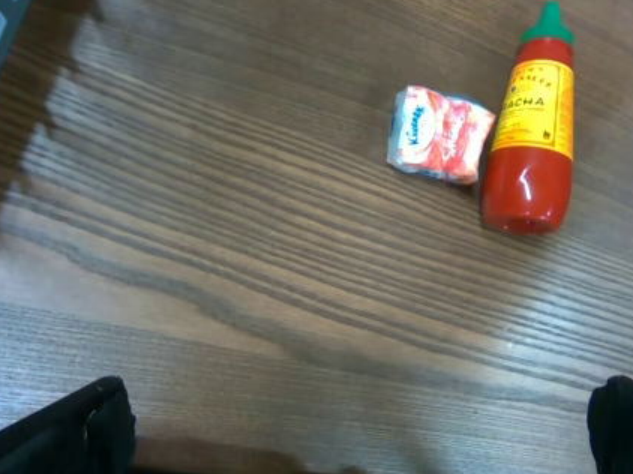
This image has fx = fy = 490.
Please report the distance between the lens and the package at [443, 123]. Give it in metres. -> Approximately 0.335 metres.
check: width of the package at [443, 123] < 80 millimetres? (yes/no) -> yes
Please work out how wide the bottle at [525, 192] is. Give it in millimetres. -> 49 millimetres or so.
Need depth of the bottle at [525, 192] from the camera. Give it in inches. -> The camera is 13.2 inches from the bottle at [525, 192].
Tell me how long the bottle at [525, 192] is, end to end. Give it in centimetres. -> Looks like 15.9 centimetres.
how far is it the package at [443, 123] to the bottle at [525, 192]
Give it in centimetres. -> roughly 7.4 centimetres
